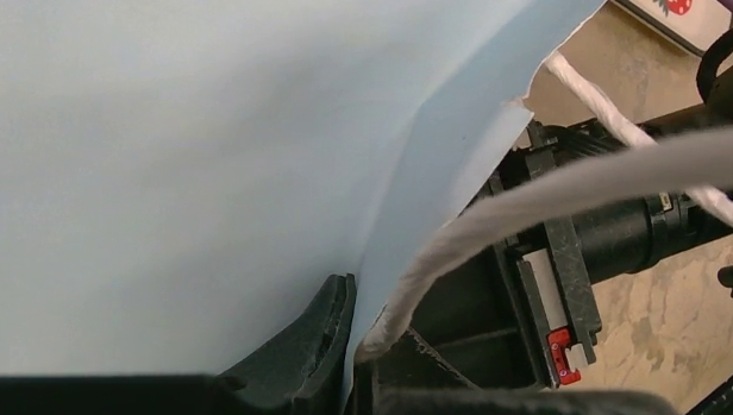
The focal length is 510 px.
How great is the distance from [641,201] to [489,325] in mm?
72

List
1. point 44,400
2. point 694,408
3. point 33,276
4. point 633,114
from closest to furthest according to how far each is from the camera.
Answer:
1. point 44,400
2. point 33,276
3. point 633,114
4. point 694,408

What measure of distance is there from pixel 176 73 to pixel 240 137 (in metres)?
0.036

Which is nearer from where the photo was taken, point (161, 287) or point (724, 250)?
point (161, 287)

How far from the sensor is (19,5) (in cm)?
19.1

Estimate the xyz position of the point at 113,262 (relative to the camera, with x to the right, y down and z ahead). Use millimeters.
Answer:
(-99, 21, 204)

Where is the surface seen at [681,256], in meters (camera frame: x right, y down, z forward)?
(0.257, 0.040, 0.406)

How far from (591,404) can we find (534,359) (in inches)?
6.13

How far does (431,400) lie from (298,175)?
0.628 ft

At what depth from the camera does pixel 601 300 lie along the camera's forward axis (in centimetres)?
36.5

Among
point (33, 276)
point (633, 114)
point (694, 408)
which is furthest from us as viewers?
point (694, 408)

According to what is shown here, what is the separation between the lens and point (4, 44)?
0.191 metres

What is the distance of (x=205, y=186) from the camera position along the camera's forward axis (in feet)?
0.698

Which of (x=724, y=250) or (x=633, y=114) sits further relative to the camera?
(x=724, y=250)

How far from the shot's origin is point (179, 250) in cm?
21.0

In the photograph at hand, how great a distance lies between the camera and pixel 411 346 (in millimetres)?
92

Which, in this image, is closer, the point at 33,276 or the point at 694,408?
the point at 33,276

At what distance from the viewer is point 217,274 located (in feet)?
0.697

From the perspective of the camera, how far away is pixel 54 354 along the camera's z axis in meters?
0.197

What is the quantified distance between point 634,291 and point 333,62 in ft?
0.986

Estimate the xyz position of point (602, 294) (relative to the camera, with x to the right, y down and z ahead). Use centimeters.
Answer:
(17.2, 6.3, 36.6)

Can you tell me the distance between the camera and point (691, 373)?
41.3cm

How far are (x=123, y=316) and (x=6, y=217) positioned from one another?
0.056 meters
